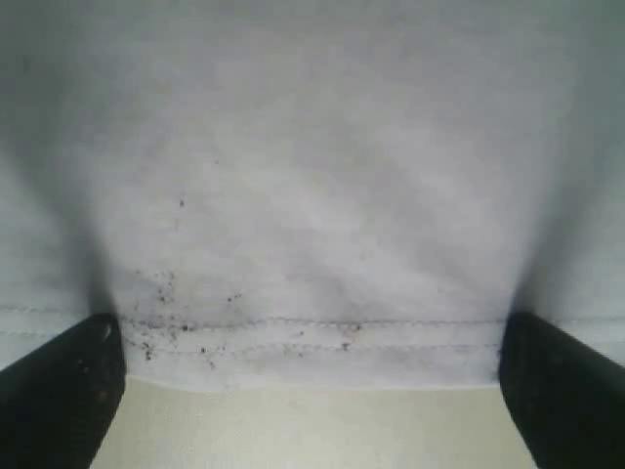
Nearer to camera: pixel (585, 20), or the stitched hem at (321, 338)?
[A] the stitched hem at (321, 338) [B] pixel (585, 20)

B

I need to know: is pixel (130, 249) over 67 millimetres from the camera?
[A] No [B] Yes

B

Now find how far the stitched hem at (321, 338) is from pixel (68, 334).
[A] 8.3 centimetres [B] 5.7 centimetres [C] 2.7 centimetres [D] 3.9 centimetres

B

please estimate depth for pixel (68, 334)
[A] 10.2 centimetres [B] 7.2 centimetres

A

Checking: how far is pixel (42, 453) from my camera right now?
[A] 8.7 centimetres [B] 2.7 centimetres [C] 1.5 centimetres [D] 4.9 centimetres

A

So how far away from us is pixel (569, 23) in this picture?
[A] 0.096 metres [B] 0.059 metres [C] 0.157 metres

A

